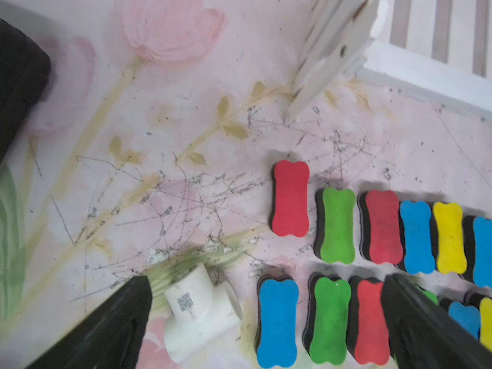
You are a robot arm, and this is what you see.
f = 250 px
Input: State the lateral offset of the red eraser at column 291, row 175 with respect to the gripper tips.
Output: Right by 26 mm
Input: To point the jaws dead-on at the blue eraser at column 276, row 350, how much should they move horizontally and vertically in the gripper's frame?
Output: Right by 10 mm, down by 172 mm
Input: Which direction, up or down in its own view, must the hand go to point right at the white pipe fitting?
Output: Down
Input: In the direction the gripper is pointing, how far off is the red eraser at column 291, row 175?
Output: 151 mm
Input: Relative to where the hand is now, is the green eraser at column 335, row 249 left or right?
Output: Right
Input: How far laterally do the gripper fingers have to travel to be aligned with the white pipe fitting?
Output: Left by 50 mm
